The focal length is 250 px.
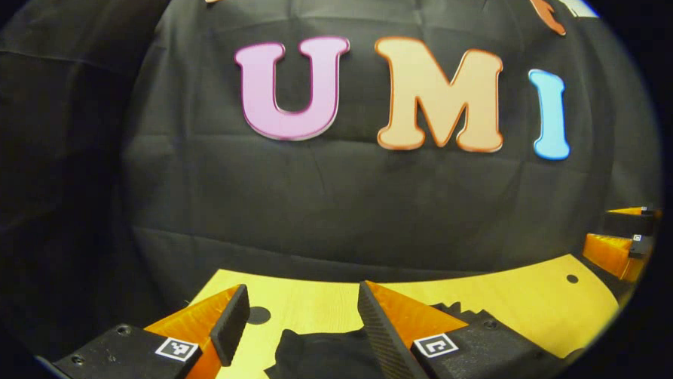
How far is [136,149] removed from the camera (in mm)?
534

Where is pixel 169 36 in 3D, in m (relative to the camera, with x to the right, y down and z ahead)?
(-0.553, -0.605, 0.505)

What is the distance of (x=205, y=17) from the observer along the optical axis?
494 mm

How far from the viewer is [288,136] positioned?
1.817 ft

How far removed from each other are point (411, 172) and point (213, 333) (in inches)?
21.48

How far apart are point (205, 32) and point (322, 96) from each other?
1.550 feet

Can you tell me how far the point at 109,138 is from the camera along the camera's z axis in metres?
0.43

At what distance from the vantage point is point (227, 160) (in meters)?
0.57

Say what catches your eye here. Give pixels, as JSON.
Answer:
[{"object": "yellow wooden table", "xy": [522, 296]}]

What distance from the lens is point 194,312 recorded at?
0.292 feet

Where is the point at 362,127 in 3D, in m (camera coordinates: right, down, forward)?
(0.065, -0.162, 0.542)

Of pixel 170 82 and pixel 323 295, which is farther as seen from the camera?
pixel 170 82

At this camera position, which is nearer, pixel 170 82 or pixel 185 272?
pixel 170 82

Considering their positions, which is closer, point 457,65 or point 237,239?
point 457,65

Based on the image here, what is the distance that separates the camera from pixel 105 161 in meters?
0.43

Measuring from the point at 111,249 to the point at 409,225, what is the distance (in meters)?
0.86

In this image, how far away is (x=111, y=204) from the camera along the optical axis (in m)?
0.47

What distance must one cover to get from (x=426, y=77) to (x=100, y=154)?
0.88m
